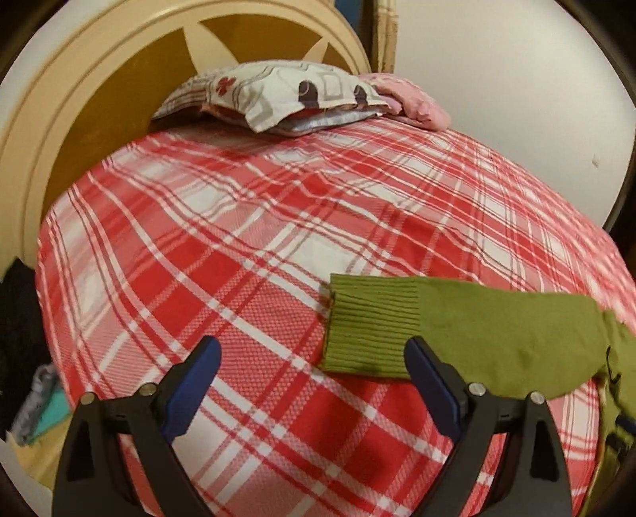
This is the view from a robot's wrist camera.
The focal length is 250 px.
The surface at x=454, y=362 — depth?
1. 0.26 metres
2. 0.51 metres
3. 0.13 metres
3
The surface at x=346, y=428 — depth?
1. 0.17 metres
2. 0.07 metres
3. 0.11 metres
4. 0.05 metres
3
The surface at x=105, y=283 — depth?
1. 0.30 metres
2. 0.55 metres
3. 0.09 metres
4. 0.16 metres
4
